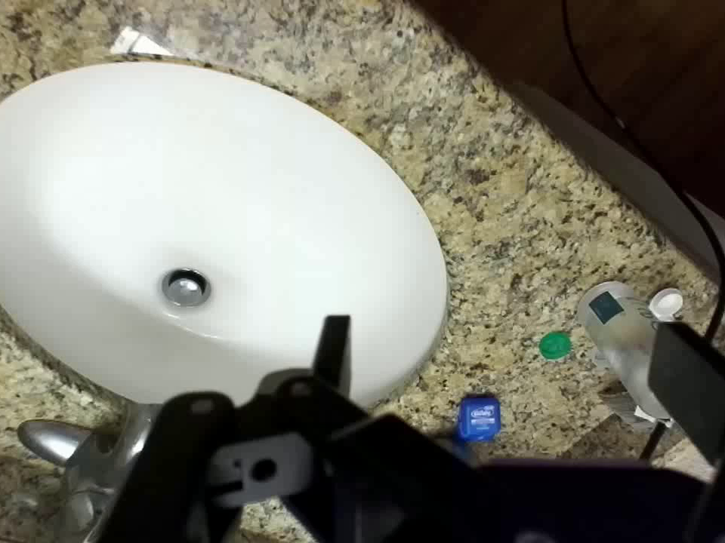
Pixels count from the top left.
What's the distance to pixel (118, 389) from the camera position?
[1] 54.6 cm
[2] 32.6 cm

[1] 54.6 cm

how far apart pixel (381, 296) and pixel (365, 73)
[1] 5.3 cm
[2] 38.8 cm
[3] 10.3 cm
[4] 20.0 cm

[4] 20.0 cm

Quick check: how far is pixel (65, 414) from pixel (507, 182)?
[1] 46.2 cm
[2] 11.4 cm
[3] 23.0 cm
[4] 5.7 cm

[1] 46.2 cm

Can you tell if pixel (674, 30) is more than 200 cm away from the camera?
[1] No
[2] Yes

[1] No

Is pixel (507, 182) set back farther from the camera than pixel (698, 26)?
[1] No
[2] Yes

[1] No

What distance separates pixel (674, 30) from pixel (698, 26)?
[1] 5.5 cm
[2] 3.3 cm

[1] 5.5 cm

